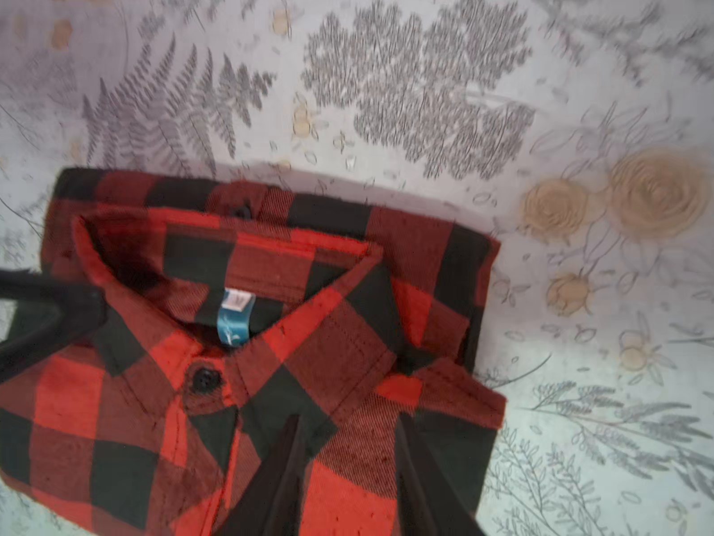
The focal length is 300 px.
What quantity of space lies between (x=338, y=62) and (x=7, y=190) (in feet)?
0.936

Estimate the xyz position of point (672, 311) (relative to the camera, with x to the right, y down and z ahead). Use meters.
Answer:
(0.143, 0.018, 0.140)

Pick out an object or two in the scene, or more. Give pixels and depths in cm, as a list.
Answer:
- shirt [250, 370]: 13.4 cm

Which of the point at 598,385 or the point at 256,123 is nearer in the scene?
the point at 598,385

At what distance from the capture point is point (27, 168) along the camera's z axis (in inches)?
8.99

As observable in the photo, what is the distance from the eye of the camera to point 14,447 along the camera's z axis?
0.171 metres

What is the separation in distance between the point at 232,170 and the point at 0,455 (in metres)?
0.210

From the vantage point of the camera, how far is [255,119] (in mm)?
183

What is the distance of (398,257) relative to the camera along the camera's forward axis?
0.460 feet

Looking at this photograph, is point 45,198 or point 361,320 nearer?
point 361,320

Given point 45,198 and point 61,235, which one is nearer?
point 61,235

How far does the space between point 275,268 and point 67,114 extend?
22.4cm

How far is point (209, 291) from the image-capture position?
0.147 metres

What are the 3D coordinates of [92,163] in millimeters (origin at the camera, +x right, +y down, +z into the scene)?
(-194, -72, 213)

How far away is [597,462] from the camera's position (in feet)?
0.490

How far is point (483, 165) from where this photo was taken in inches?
6.12

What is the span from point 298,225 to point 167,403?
105 millimetres

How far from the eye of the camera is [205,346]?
0.478ft
